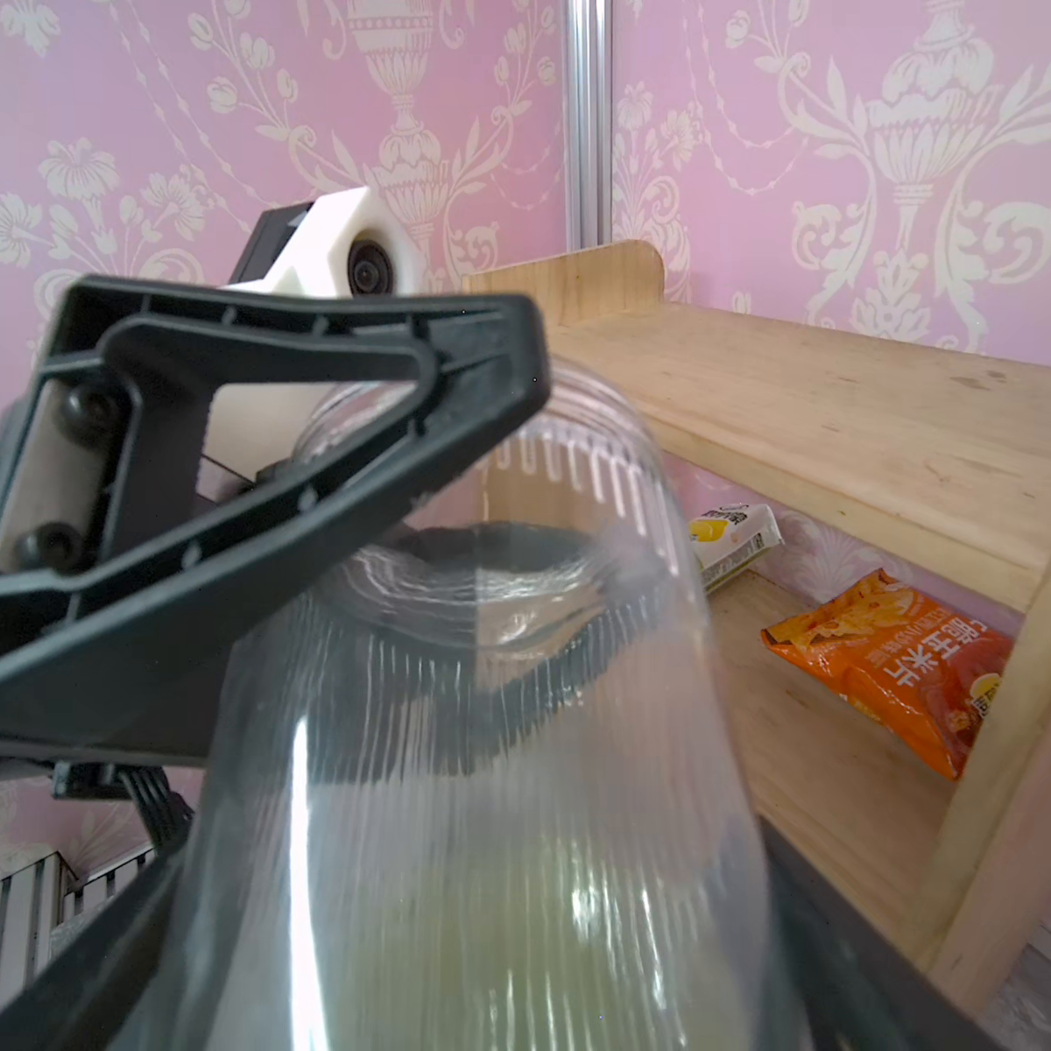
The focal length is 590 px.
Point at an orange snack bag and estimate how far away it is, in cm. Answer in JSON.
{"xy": [892, 664], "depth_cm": 37.3}
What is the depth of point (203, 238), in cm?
50.7
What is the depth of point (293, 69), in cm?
49.6
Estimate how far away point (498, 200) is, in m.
0.63
